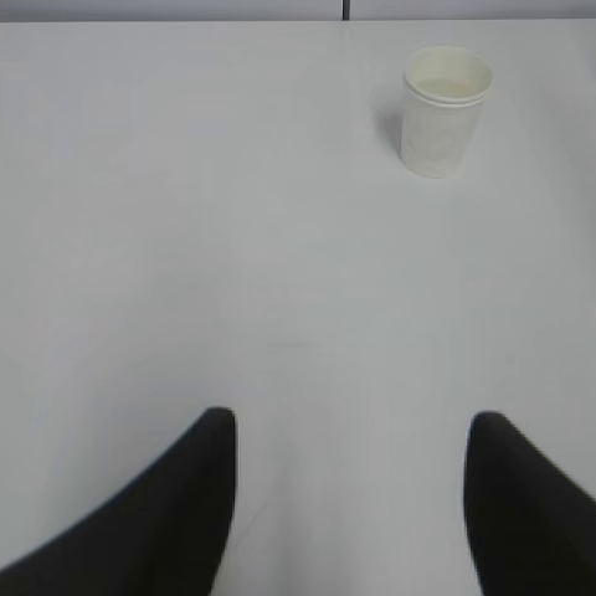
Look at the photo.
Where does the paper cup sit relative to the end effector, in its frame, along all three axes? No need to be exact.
Right 78 mm; up 43 mm; forward 429 mm
